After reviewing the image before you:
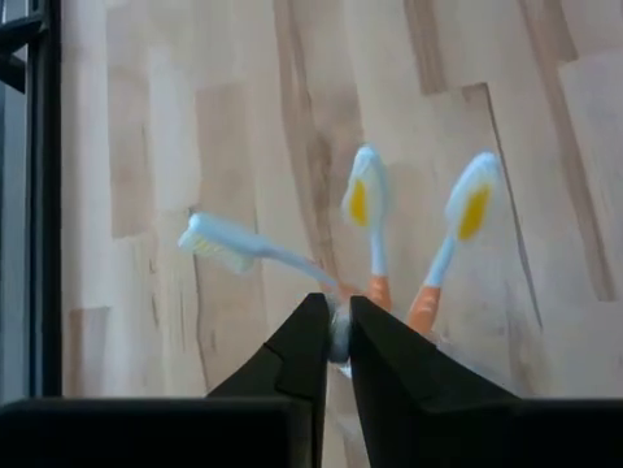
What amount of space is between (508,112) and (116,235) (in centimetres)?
31.2

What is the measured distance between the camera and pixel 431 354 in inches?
2.87

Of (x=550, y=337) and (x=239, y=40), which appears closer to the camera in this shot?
(x=550, y=337)

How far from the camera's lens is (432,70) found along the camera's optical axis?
30.1 centimetres

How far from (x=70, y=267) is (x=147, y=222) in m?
0.082

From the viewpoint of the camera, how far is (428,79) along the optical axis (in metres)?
0.301

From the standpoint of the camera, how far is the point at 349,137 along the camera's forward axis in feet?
1.010

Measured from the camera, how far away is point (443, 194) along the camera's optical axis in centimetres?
28.5

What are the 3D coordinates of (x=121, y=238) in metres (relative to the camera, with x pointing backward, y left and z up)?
(-0.343, 0.158, -0.004)

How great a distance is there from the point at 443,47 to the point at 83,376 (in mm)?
374

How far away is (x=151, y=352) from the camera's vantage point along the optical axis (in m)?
0.320

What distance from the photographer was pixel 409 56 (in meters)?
0.307

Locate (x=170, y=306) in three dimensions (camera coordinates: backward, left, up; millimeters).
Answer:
(-322, 110, -56)

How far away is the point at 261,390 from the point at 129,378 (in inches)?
12.13

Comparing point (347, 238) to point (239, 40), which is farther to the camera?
point (239, 40)

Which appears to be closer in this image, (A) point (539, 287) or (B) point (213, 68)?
(A) point (539, 287)

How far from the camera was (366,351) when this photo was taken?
83mm
